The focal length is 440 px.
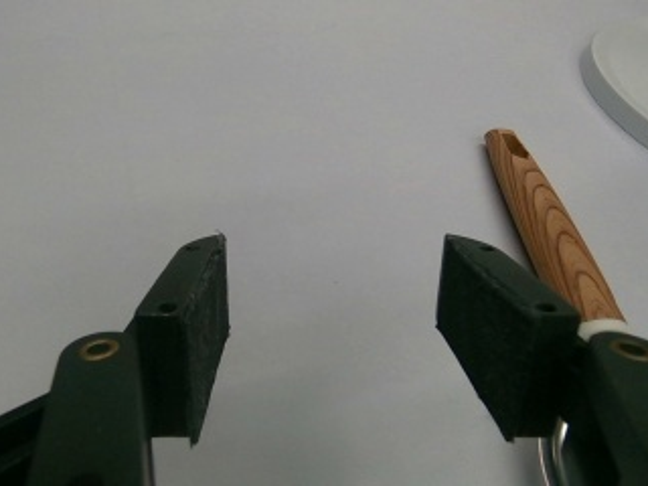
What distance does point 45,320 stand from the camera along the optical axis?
0.475 ft

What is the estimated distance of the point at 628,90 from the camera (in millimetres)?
289

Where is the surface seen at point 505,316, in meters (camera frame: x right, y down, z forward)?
(0.032, 0.013, 0.080)

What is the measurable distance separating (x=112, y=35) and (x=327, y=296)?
0.221 m

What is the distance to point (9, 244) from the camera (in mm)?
161

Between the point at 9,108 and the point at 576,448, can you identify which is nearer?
the point at 576,448

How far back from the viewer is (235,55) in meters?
0.268

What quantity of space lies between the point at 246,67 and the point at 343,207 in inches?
4.77

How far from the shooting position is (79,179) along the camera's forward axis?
0.187 m

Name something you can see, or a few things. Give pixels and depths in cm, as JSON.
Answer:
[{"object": "wooden handle", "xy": [553, 227], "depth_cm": 18.6}]

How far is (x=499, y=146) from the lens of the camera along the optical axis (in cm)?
22.6

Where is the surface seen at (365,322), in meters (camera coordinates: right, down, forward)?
(0.015, 0.030, 0.165)

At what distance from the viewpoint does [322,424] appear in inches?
5.51

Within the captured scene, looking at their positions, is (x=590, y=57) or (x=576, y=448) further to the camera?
(x=590, y=57)

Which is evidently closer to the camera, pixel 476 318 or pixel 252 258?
pixel 476 318

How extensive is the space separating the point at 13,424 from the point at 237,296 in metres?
0.106

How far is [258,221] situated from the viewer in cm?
18.8

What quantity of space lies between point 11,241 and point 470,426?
0.595 feet
